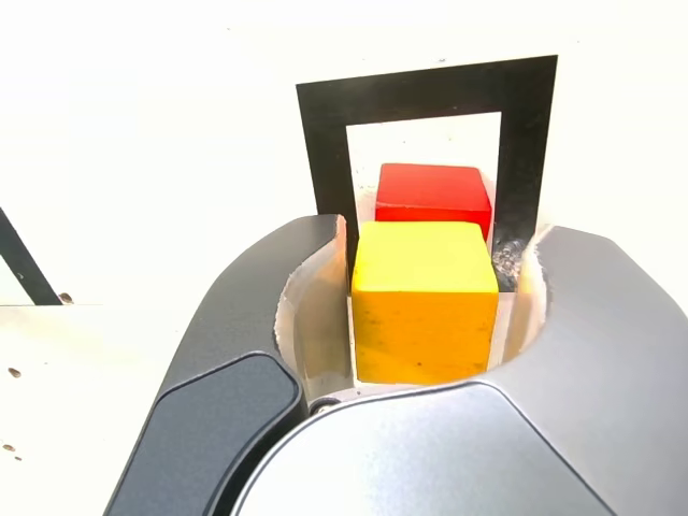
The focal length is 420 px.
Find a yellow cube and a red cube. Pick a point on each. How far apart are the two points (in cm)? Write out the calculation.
Yellow cube: at (425, 300), depth ≈ 11.3 cm
Red cube: at (432, 192), depth ≈ 15.5 cm
Offset across the image ≈ 3.7 cm
Depth offset = 15.5 - 11.3 = 4.2 cm
Straight-line distance = √(offset across the image² + depth offset²) = √(3.7² + 4.2²) = 5.6 cm
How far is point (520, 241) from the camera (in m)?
0.191
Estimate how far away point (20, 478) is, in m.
0.394
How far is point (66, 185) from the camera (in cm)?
20.7
